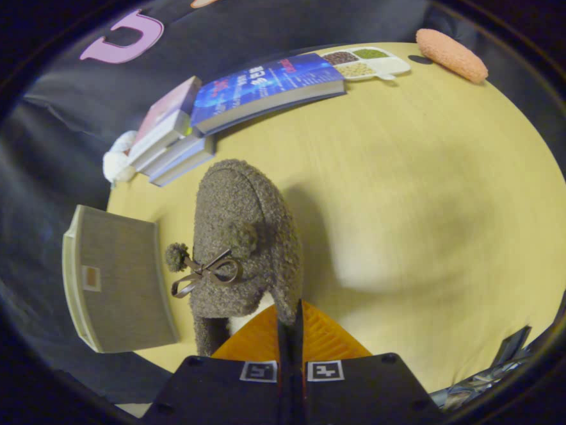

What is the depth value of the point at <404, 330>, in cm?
Maybe 15.8 cm.
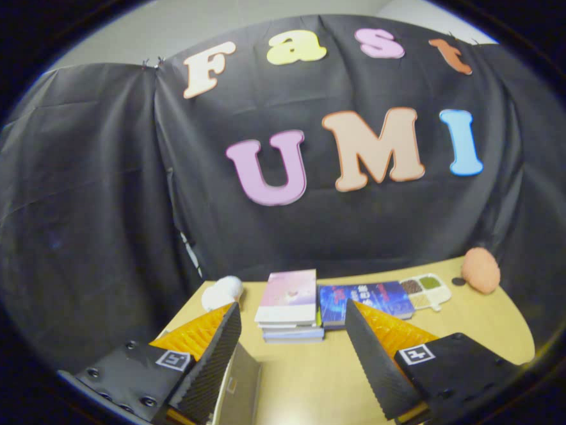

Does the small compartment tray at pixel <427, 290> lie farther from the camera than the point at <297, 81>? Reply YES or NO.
NO
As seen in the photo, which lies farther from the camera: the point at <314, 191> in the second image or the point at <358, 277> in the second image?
The farther one is the point at <314, 191> in the second image.
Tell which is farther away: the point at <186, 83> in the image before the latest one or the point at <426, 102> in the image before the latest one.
Looks like the point at <186, 83> in the image before the latest one.
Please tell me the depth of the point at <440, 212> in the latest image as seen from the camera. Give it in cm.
Around 65.9 cm.
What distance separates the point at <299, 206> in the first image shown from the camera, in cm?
Estimated at 25.0 cm.
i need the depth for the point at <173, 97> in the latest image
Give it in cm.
I'd say 76.0 cm.
